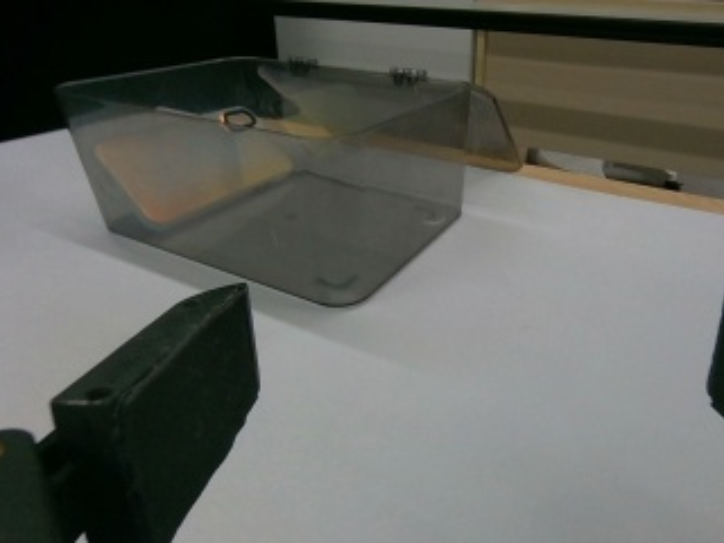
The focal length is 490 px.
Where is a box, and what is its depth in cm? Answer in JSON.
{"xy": [277, 168], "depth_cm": 24.5}
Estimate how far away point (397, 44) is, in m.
1.53
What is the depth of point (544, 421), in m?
0.21
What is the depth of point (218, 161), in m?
0.26
